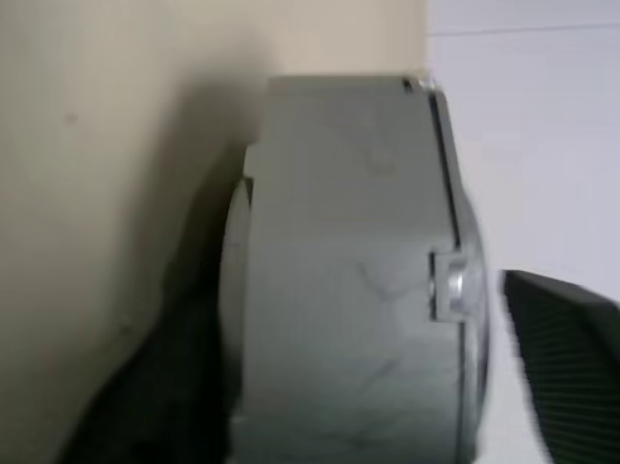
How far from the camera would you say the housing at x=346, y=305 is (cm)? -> 6.8cm
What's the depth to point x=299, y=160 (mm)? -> 79mm
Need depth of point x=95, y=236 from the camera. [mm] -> 75mm
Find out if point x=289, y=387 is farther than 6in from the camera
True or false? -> False
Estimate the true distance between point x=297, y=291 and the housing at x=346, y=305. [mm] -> 7mm
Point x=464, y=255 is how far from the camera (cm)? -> 7.0cm
